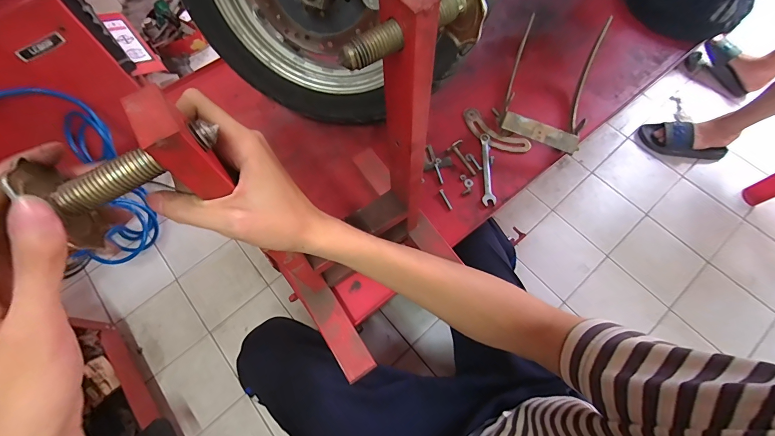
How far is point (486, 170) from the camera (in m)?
0.579
